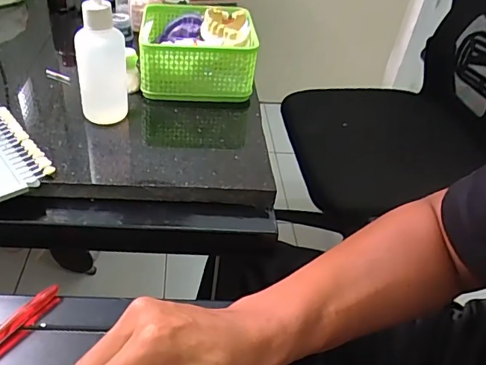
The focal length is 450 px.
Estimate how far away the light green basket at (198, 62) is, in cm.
55.0
